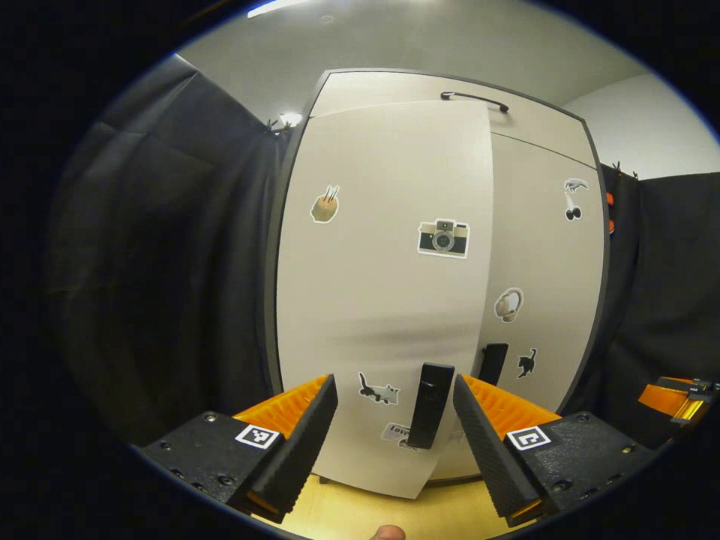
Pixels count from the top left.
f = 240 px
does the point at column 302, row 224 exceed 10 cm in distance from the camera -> yes
